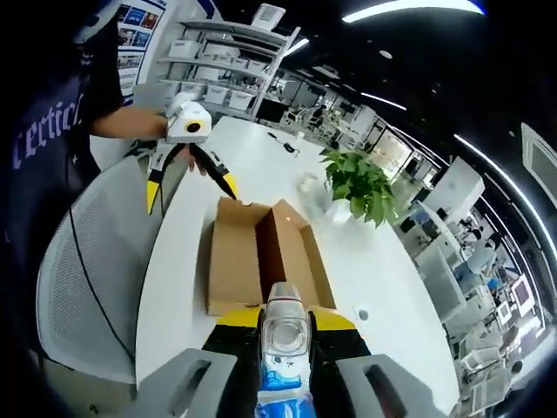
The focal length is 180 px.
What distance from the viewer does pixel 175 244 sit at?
40.2 cm

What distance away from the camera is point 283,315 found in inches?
3.74

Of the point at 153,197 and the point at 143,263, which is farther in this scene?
the point at 143,263

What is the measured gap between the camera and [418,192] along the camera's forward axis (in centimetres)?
442.8

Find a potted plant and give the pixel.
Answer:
(357, 183)

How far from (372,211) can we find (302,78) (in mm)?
6282

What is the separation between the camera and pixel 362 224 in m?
0.907

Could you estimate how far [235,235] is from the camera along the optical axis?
50.8 centimetres

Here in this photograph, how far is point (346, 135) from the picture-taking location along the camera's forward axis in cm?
544.7

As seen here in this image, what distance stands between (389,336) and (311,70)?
682.0 cm

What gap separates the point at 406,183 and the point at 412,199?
63.8 cm

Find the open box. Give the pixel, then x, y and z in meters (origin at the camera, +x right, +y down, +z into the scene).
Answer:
(261, 257), at (-0.070, 0.089, 0.493)

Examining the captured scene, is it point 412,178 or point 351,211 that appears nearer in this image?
point 351,211

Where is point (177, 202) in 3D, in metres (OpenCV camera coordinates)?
(-0.343, -0.069, 0.497)

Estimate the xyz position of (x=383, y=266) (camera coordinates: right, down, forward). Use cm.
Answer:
(42.3, 18.7, 71.8)

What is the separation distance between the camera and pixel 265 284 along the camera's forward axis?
434 millimetres

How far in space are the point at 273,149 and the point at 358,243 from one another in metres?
0.795

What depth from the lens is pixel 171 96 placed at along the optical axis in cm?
147.4

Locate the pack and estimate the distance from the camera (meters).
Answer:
(284, 348), 0.084 meters
